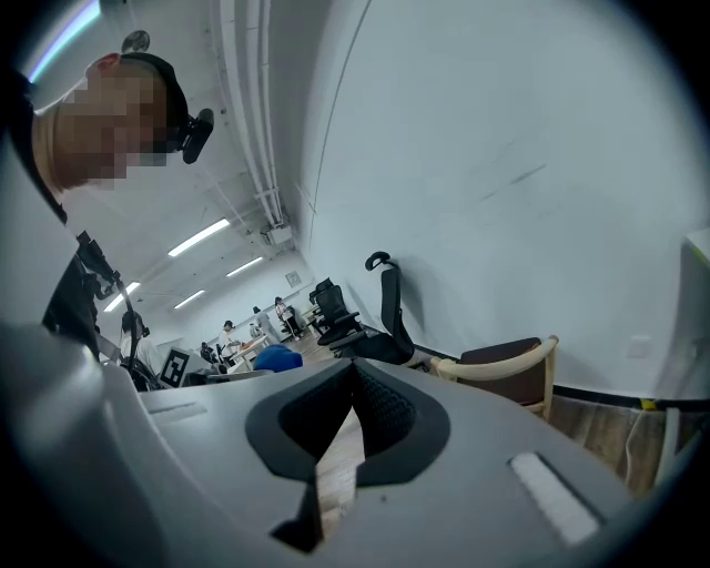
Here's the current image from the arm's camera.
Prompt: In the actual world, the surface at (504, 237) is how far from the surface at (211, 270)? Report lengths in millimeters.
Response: 5580 mm

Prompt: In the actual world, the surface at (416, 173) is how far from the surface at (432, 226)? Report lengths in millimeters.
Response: 286 mm

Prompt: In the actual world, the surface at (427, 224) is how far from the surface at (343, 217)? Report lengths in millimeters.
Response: 1027 mm

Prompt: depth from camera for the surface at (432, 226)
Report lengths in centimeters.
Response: 82.9 cm

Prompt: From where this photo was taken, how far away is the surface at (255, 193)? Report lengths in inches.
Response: 81.7 in

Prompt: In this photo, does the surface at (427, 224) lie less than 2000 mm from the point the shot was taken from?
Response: yes

